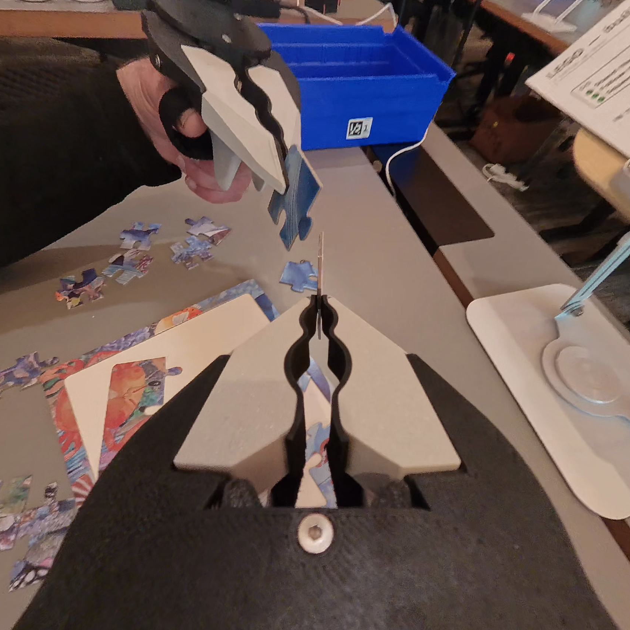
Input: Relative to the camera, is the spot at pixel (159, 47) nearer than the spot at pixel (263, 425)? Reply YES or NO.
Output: NO.
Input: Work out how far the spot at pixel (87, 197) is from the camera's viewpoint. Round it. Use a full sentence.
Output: In camera coordinates, the spot at pixel (87, 197) has a depth of 11 in.
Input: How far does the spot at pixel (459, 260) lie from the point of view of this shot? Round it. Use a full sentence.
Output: The distance from the camera to the spot at pixel (459, 260) is 15 in.
